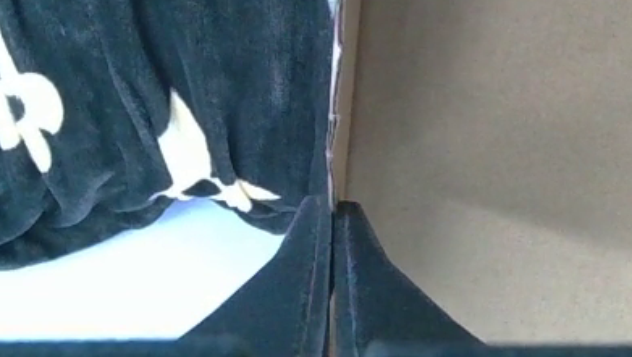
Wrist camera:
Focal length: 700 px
further back: the spot at (488, 217) or the spot at (307, 273) ... spot at (488, 217)
Euclidean distance the spot at (144, 239) to the spot at (307, 273) (cm) ... 58
the spot at (199, 207) to the spot at (488, 217) dist (cm) ... 51
foreground pick, the spot at (307, 188) vs the spot at (144, 239) ... spot at (307, 188)
